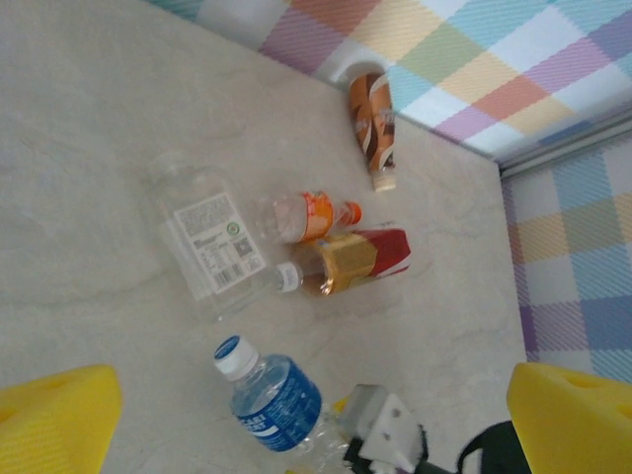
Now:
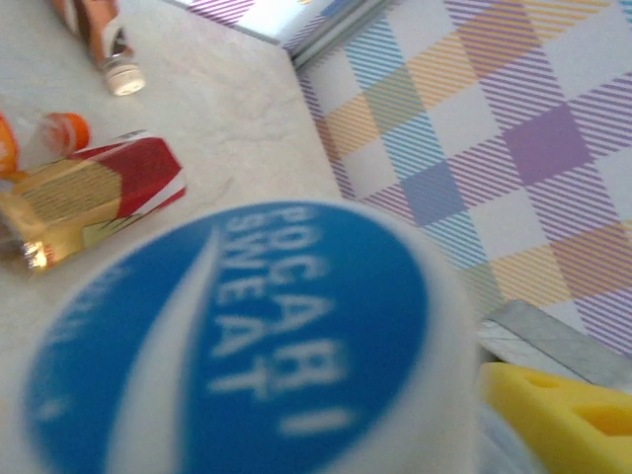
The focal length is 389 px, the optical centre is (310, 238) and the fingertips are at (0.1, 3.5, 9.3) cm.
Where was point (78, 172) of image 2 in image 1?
[358, 244]
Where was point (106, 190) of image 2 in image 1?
[369, 257]
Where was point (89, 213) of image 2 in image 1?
[358, 269]
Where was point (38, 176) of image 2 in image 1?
[339, 241]
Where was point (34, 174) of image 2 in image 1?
[338, 240]
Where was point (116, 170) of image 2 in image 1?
[376, 246]
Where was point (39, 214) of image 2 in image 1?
[337, 264]
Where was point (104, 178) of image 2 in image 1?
[369, 250]
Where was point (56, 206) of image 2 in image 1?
[345, 261]
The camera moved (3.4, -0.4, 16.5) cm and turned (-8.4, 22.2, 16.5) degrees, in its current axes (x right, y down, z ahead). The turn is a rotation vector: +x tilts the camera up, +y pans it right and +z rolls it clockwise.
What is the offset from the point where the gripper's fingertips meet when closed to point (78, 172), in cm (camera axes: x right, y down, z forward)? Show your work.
In image 1: (358, 244)
Lens distortion: small
With the camera's turn undone = (358, 244) rotated by (8.4, -22.2, -16.5) degrees = (197, 194)
Disparity in x = 197 - 78 = 119 px
Pixels from centre = 197 - 310 = -113 px
Depth = (focal length * move right - pixels from centre * move ahead) / disparity = (389 * 3.4 - (-113) * 16.5) / 119 = (1322.6 - (-1864.5)) / 119 = 3187.1 / 119 = 26.8 cm
Right of the camera: about -16.2 cm
Down from the camera: about -4.6 cm
Offset = (right, down, depth) - fingertips = (-16.2, -4.6, 26.8) - (0.1, 3.5, 9.3) = (-16.3, -8.1, 17.5) cm
Between the fingers? no
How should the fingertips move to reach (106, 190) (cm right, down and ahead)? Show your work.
In image 1: (369, 257)
Lens distortion: small
With the camera's turn undone = (369, 257) rotated by (8.4, -22.2, -16.5) degrees = (212, 204)
Disparity in x = 212 - 106 = 106 px
Pixels from centre = 212 - 310 = -98 px
Depth = (focal length * move right - pixels from centre * move ahead) / disparity = (389 * 3.4 - (-98) * 16.5) / 106 = (1322.6 - (-1617)) / 106 = 2939.6 / 106 = 27.7 cm
Right of the camera: about -14.7 cm
Down from the camera: about -3.5 cm
Offset = (right, down, depth) - fingertips = (-14.7, -3.5, 27.7) - (0.1, 3.5, 9.3) = (-14.8, -7.0, 18.4) cm
Between the fingers? no
